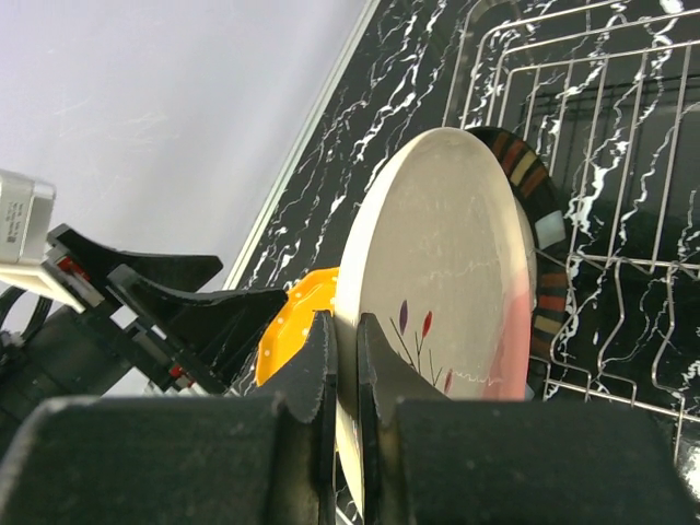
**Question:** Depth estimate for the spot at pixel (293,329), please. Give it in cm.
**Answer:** 50.9 centimetres

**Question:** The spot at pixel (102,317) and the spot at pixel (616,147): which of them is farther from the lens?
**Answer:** the spot at pixel (616,147)

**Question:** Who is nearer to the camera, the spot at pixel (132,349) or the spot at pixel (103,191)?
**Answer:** the spot at pixel (132,349)

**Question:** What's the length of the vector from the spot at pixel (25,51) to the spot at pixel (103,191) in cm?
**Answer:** 17.2 centimetres

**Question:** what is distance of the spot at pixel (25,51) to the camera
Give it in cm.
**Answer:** 45.7 centimetres

